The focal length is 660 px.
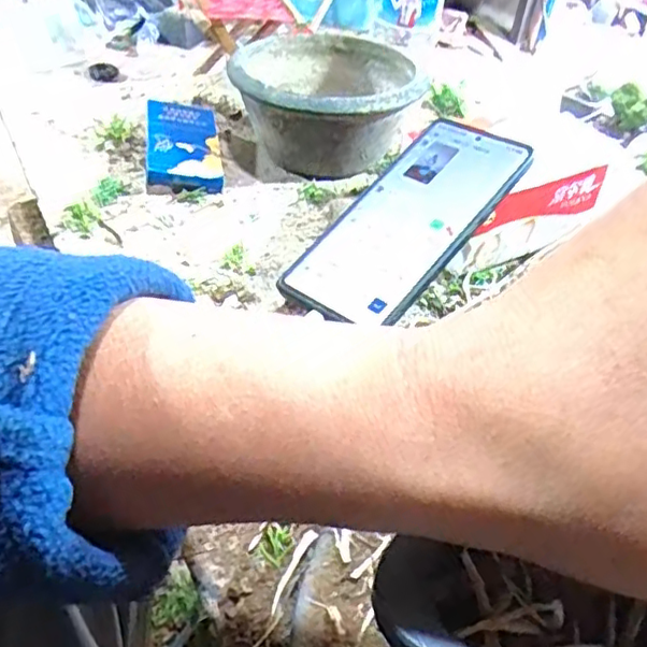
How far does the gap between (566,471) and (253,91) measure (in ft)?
1.378

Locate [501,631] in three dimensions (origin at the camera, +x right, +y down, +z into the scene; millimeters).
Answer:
(43, 75, 160)

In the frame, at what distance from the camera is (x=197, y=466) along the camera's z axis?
0.134 metres

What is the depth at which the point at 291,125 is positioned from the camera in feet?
1.579

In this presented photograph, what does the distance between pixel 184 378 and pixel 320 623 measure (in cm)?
15.8

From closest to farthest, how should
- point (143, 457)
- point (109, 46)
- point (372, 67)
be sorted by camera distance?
1. point (143, 457)
2. point (372, 67)
3. point (109, 46)

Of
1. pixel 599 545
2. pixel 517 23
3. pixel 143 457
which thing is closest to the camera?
pixel 599 545

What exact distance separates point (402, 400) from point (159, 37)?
2.159 m

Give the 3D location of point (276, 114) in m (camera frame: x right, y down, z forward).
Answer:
(-0.034, -0.151, 0.477)

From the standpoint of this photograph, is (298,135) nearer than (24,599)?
No

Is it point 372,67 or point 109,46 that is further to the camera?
point 109,46

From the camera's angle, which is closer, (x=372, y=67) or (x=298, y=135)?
(x=298, y=135)

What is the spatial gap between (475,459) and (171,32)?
7.213ft

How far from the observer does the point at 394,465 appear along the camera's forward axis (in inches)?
4.82

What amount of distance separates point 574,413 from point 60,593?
0.187m

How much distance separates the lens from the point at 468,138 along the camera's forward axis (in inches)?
16.60

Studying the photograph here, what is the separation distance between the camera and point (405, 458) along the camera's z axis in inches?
4.82

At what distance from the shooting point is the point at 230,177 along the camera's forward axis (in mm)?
511

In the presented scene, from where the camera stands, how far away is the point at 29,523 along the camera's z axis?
13.0 centimetres

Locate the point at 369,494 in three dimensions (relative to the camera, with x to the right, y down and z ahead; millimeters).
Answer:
(9, 32, 125)

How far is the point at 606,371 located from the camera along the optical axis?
0.367 feet

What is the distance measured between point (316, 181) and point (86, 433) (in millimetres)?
400

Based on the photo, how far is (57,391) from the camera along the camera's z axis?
0.435ft
